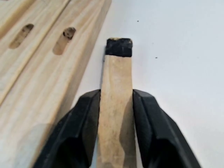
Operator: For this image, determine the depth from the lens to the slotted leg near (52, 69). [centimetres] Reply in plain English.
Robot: The slotted leg near (52, 69) appears at a camera distance of 9.0 centimetres.
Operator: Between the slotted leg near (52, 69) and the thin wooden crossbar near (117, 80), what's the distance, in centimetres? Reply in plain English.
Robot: From the slotted leg near (52, 69) to the thin wooden crossbar near (117, 80) it is 5.6 centimetres.
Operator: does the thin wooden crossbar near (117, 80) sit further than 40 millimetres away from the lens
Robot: yes
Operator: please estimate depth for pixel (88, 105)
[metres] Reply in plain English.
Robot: Pixel (88, 105) appears at a camera distance of 0.072 metres.
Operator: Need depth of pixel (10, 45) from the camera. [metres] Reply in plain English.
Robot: In camera coordinates, pixel (10, 45) has a depth of 0.097 metres.
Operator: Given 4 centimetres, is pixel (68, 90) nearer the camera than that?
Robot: no
